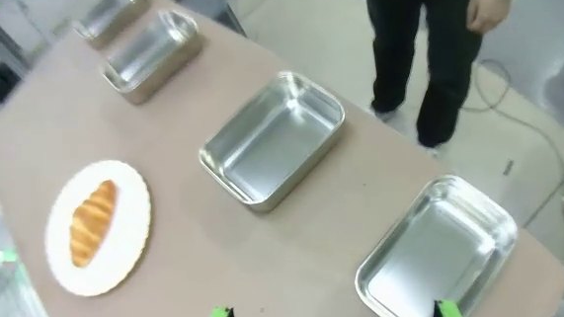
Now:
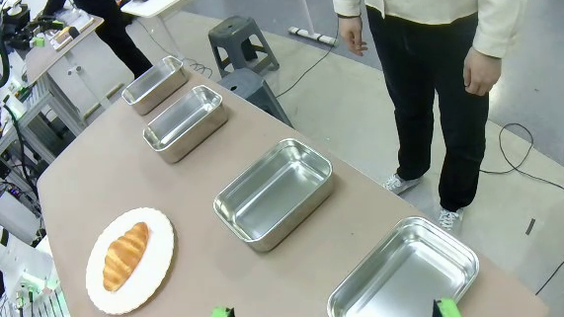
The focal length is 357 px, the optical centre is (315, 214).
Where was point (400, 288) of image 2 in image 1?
[426, 255]
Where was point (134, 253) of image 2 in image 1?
[102, 218]
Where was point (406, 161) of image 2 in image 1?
[382, 93]
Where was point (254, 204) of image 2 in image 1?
[245, 153]
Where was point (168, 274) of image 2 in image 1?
[147, 243]
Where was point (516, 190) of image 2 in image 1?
[493, 128]
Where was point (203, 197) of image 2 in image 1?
[181, 144]
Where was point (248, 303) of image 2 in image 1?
[249, 276]
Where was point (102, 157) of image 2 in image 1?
[53, 102]
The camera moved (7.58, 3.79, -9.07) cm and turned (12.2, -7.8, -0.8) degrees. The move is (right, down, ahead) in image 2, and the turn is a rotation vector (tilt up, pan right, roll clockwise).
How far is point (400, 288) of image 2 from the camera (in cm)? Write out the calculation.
Same point in image 1: (426, 255)
Lens distortion: small
Corrected for the turn = (426, 255) rotated by (-12.2, 7.8, 0.8) degrees = (488, 342)
Parallax in x = 488 - 400 = 88 px
Pixels from centre = 488 - 315 = 173 px
Depth = (focal length * move right - pixels from centre * move ahead) / parallax = (357 * 7.58 - 173 * (-9.07)) / 88 = (2706.06 - (-1569.11)) / 88 = 4275.17 / 88 = 48.6 cm
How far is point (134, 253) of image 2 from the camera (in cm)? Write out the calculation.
Same point in image 1: (102, 218)
Lens distortion: too large to triangulate
Depth by eye: about 59.8 cm
